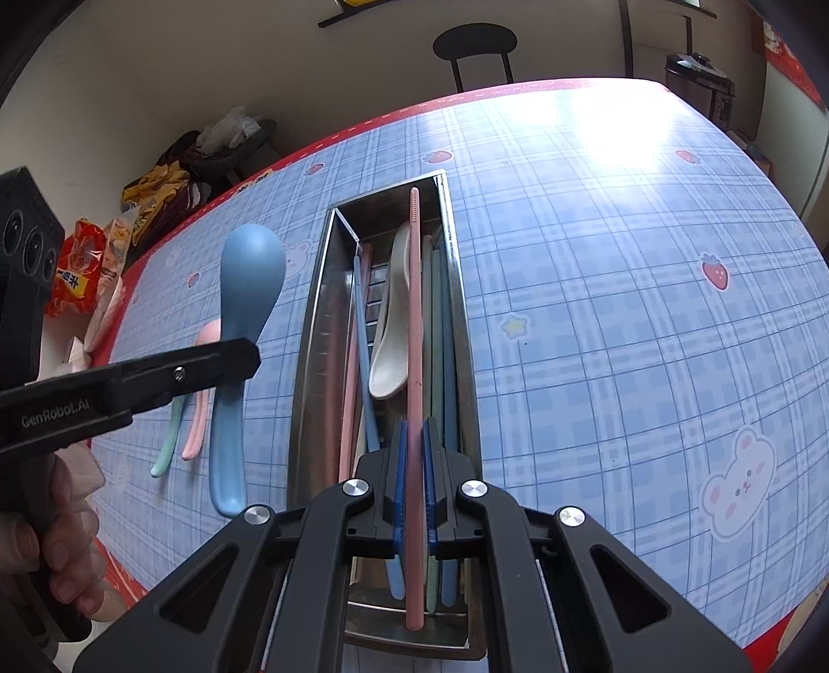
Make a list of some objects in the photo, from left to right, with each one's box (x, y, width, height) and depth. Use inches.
- black chair: [189, 119, 88, 67]; 29.6 in
- white plastic bag: [196, 106, 65, 50]; 28.4 in
- metal cutlery tray: [287, 171, 199, 489]; 8.0 in
- blue chopstick: [353, 254, 52, 345]; 5.3 in
- white spoon: [369, 222, 41, 177]; 6.9 in

